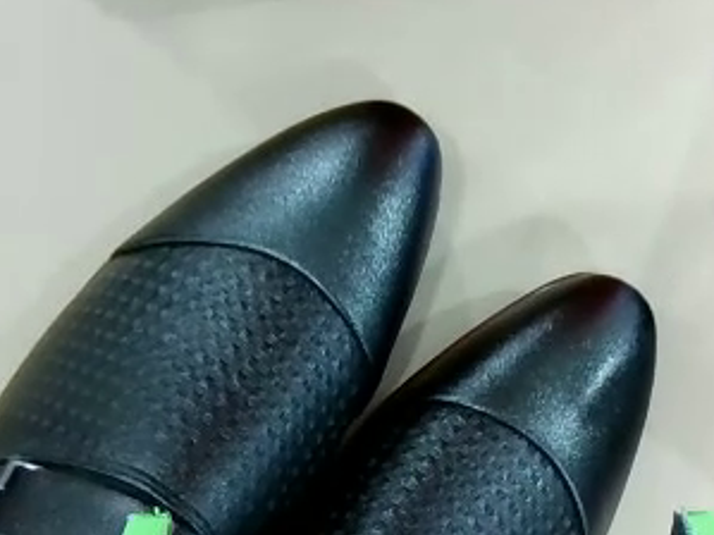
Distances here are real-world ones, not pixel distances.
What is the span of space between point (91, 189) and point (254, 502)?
126 mm

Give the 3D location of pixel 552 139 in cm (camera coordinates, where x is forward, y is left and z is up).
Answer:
(28.8, -6.7, 4.4)

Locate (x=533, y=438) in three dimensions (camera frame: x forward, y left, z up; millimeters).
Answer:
(220, -46, -45)

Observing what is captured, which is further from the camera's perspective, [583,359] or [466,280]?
[466,280]

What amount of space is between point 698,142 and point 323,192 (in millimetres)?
147

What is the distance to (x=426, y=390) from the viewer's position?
0.750 feet

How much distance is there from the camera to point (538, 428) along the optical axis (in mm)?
221

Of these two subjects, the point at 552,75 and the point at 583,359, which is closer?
the point at 583,359

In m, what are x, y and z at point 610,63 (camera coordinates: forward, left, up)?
(0.295, -0.090, 0.074)

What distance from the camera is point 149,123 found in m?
0.27

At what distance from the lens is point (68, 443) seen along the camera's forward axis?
19.1cm

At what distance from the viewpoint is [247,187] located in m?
0.24

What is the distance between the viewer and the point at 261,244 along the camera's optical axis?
228mm

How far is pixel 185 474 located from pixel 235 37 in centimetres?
15.6

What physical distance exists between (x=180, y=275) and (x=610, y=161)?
154mm

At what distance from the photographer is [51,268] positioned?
0.26 meters

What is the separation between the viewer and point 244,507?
0.623ft

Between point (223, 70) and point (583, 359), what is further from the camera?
point (223, 70)

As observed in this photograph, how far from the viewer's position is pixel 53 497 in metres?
0.18

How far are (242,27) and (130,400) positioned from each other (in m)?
0.14

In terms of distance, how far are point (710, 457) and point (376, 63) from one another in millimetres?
177
